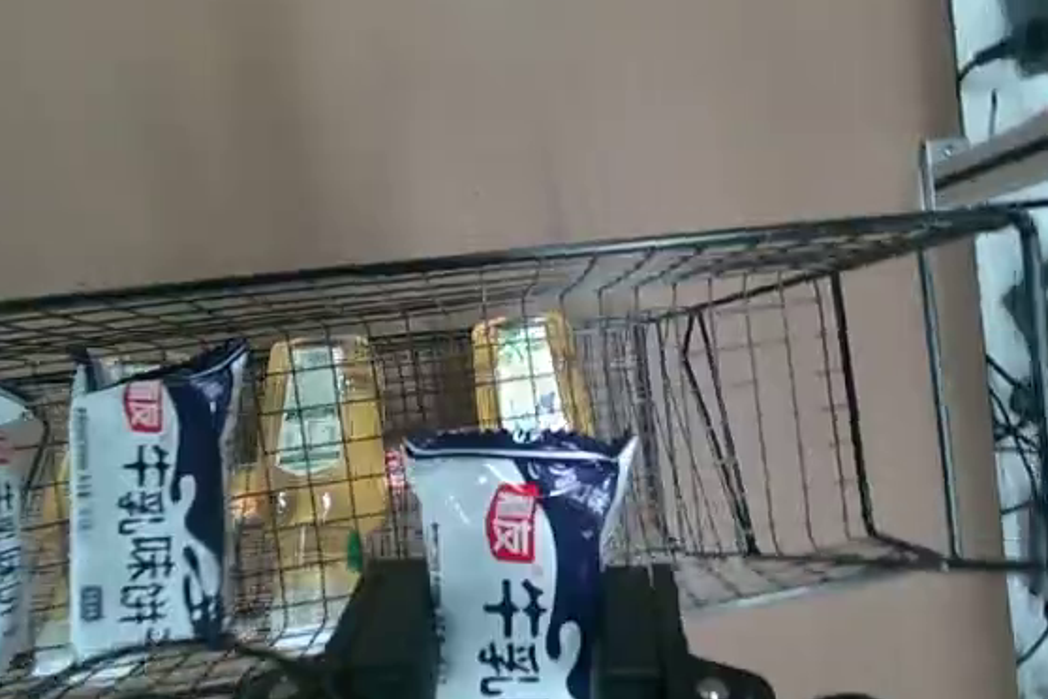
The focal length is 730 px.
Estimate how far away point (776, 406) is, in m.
0.620
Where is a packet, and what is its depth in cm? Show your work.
Pixel: (149, 434)
Opposite edges: (158, 369), (158, 639)
Size in the image = 639 - 369 = 270 px
Physical size ≈ 7.9 cm
Distance = focal length × physical size / size in the image = 730 × 7.9 / 270 = 21.4 cm
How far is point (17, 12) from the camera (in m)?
0.545
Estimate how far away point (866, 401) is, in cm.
63.0
